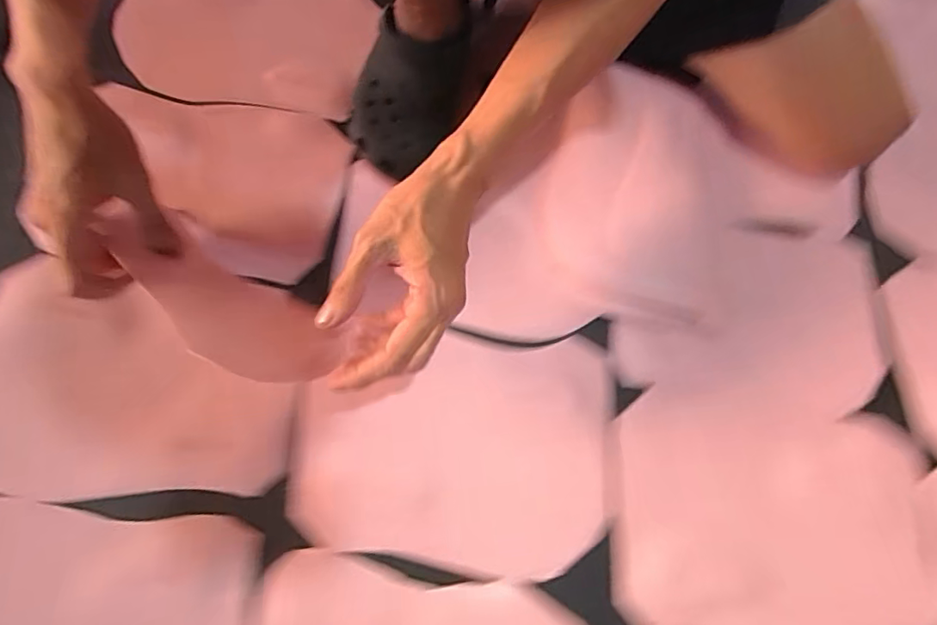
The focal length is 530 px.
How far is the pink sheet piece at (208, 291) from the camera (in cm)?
40.0
